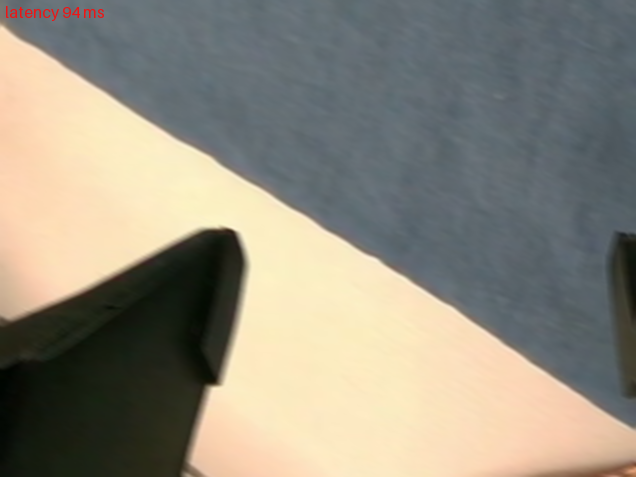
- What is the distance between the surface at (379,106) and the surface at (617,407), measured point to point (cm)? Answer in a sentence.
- The actual distance between the surface at (379,106) and the surface at (617,407) is close to 13.7 cm.
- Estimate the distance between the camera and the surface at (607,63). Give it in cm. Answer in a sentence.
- Measured from the camera, the surface at (607,63) is 22.5 cm away.
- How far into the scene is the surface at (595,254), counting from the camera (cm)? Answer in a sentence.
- From the lens, the surface at (595,254) is about 24.7 cm away.
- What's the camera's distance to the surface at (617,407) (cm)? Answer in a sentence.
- The camera is separated from the surface at (617,407) by 26.1 cm.
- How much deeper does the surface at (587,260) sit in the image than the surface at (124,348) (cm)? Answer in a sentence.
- Subtracting the depth of the surface at (124,348) from that of the surface at (587,260) gives 13.7 cm.
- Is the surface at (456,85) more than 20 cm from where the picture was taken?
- yes
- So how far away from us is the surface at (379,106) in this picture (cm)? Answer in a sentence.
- The distance between the lens and the surface at (379,106) is 28.8 cm.
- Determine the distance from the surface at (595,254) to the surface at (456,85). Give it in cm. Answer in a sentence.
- The surface at (456,85) lies at a distance from the surface at (595,254) of about 7.5 cm.
